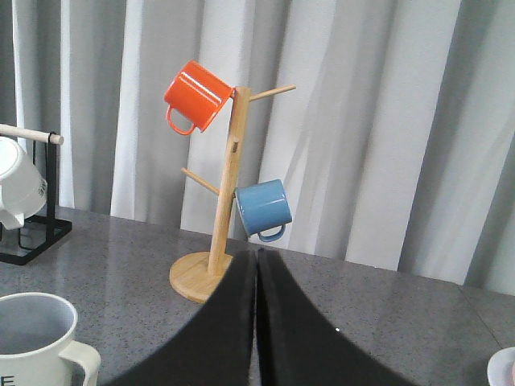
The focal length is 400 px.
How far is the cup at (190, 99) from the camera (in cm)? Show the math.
True span ≈ 6.6 cm
Edges: (170, 85), (214, 116)
Apparent span = sqrt((214 - 170)^2 + (116 - 85)^2) = 54 px
Depth = focal length * true span / apparent span = 400 * 6.6 / 54 = 48.9 cm
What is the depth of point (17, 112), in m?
0.705
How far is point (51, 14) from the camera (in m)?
0.692
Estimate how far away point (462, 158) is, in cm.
65.6
